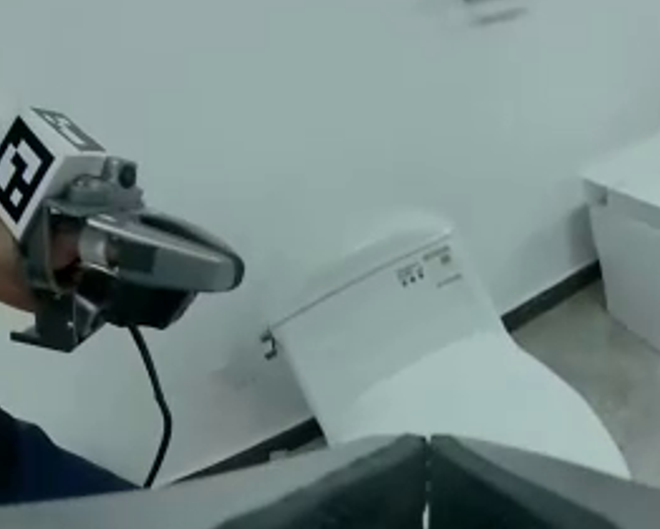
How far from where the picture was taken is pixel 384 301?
680 millimetres

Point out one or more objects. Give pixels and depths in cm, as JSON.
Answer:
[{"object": "toilet", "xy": [414, 351], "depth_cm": 70.3}]

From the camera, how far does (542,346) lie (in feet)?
3.490

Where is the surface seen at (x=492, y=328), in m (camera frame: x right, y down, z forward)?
(0.309, 0.129, 0.686)

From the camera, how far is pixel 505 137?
0.908 m

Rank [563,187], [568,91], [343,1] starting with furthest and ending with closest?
[563,187], [568,91], [343,1]

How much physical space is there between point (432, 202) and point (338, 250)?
0.392m

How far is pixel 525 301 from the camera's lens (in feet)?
3.750

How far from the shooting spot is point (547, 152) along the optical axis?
94.2 cm

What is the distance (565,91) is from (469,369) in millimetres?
832

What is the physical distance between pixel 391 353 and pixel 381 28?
0.702 m

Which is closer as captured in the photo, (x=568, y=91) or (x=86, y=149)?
(x=86, y=149)

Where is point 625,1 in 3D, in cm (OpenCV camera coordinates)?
(84.6, -80.8, 76.6)

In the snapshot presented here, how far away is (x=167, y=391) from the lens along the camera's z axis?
41.06 inches

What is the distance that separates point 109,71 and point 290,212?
0.505m

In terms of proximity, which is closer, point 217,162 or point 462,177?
point 217,162

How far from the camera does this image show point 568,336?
1.043m

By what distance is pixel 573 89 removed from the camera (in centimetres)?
87.1
